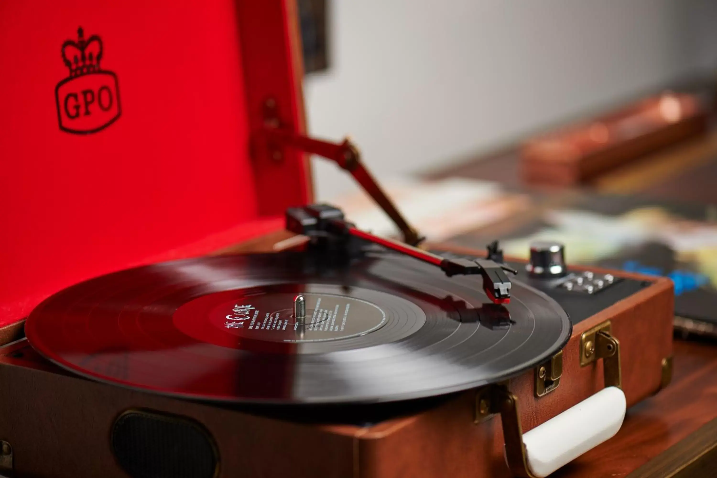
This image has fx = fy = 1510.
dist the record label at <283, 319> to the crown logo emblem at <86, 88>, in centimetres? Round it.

My estimate is 22 centimetres.

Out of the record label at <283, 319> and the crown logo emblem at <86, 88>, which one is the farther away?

The crown logo emblem lies farther out.

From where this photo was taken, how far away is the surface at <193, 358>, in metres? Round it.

Around 0.73 metres.

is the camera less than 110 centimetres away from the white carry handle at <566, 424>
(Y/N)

Y

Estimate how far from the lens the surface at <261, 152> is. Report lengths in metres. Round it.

Its depth is about 1.05 metres.

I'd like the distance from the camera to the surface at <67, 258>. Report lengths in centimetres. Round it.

Its depth is about 91 centimetres.

